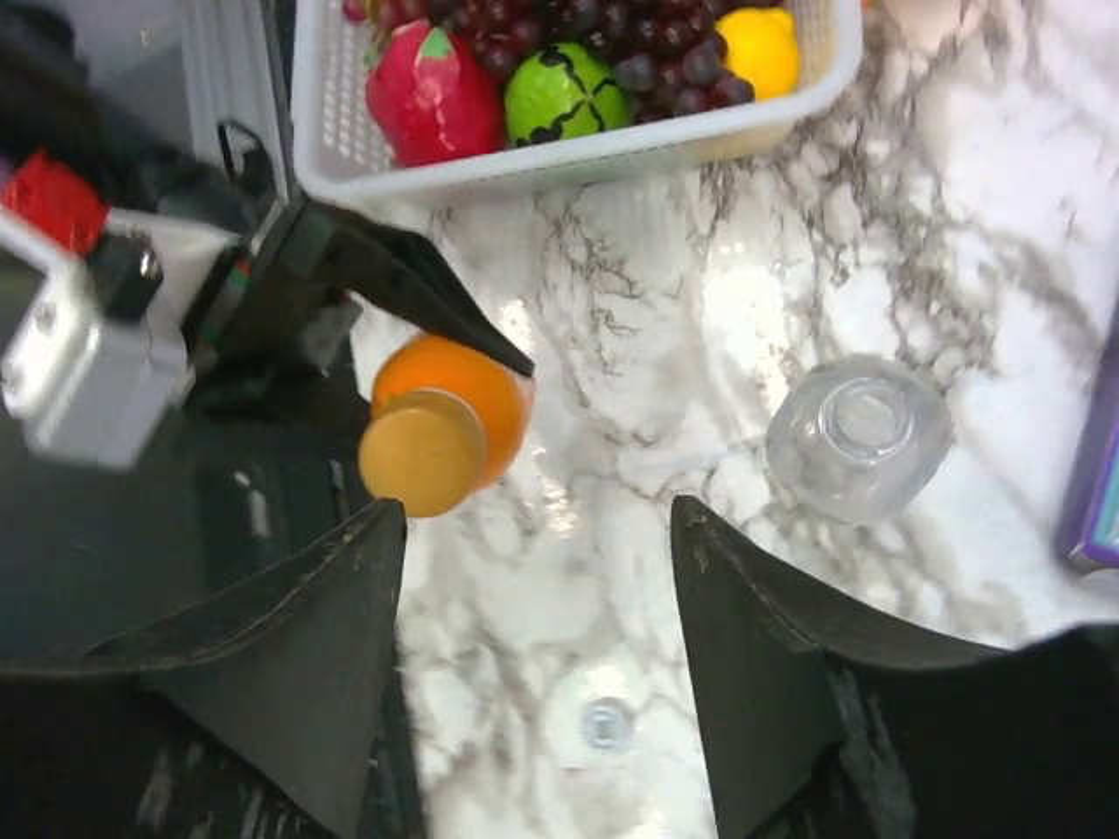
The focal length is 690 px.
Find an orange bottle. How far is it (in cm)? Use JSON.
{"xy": [444, 436], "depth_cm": 21.7}
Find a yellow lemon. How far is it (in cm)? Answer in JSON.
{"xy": [763, 53], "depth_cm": 39.3}
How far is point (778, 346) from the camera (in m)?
0.441
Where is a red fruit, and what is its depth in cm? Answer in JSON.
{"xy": [432, 104], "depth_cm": 43.8}
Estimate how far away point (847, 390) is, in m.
0.250
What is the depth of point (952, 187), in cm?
42.5
